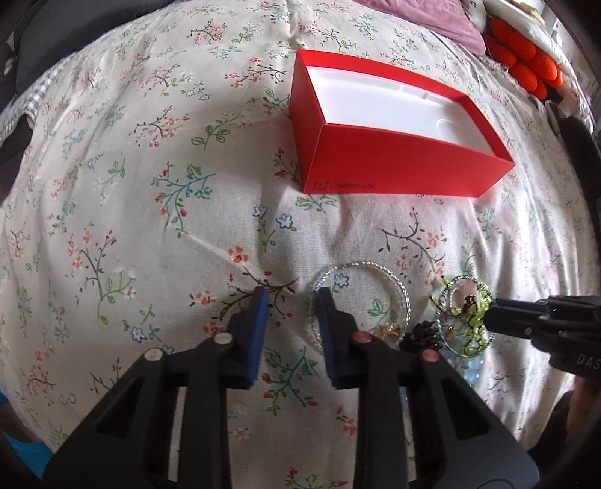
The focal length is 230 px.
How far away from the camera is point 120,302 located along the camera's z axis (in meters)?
0.104

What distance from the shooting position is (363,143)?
104 mm

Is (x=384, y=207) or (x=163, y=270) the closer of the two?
(x=163, y=270)

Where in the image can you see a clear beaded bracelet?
[404, 297]

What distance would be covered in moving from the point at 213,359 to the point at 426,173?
15.5cm

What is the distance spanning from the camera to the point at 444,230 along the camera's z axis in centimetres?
14.3

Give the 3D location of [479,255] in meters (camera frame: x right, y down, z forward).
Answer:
(0.154, 0.015, 0.142)

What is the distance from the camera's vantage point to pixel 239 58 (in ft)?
0.625

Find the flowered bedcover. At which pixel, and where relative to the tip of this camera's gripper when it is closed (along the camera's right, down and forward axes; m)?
(132, 188), offset (-0.112, -0.069, 0.002)

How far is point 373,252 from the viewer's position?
13.3 centimetres

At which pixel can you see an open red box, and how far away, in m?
[394,169], 0.125 m

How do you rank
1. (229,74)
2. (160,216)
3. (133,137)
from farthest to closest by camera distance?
(229,74)
(133,137)
(160,216)

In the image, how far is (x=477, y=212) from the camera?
6.22 inches

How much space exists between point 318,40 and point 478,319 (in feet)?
1.098

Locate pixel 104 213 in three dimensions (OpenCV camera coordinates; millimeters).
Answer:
(-134, -16, 125)

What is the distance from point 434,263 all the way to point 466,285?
0.040 meters

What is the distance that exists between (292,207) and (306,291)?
4.9 cm

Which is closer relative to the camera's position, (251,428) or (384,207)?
(251,428)

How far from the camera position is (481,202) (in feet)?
0.532

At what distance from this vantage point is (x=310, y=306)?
0.387ft
